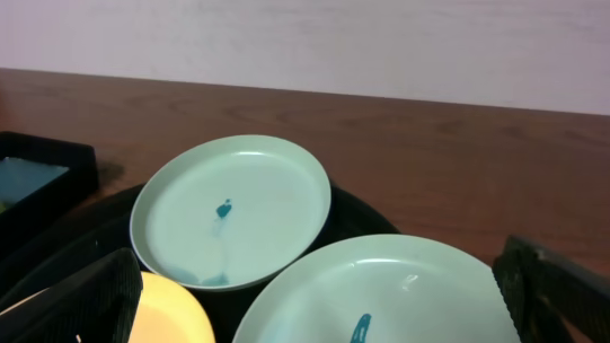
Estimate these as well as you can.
I need to move sideways to line up with the back mint plate seen at (231, 211), and the move is 76 mm left.
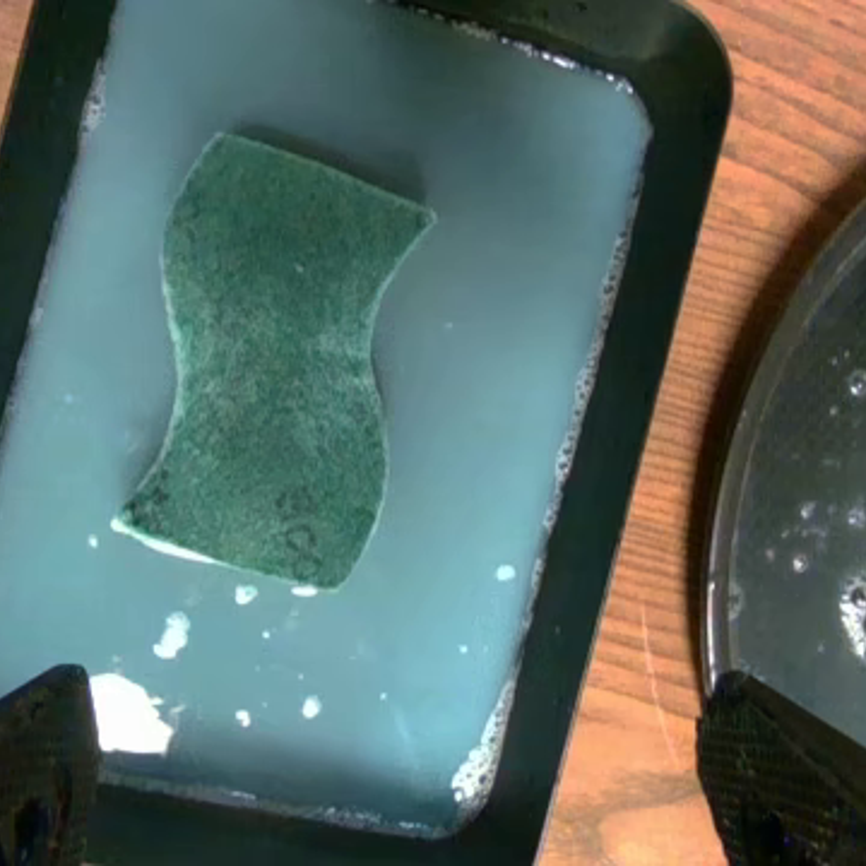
I need to move sideways to line up with the rectangular tray seen at (650, 386), and the move is 74 mm right.
